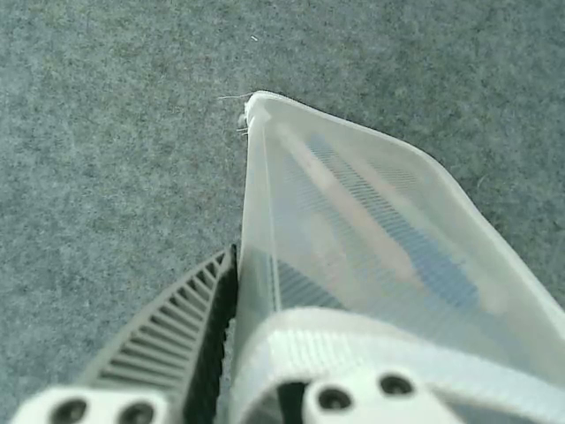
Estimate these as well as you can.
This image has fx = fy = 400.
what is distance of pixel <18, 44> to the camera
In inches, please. Roughly 10.0 in.
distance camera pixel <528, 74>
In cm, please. 31.1 cm or so.
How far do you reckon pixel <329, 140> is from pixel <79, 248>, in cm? Close to 17.2 cm.
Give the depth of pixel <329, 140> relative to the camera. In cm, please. 26.6 cm, roughly.
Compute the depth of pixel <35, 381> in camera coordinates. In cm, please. Roughly 23.5 cm from the viewpoint.
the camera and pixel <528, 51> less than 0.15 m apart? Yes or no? no
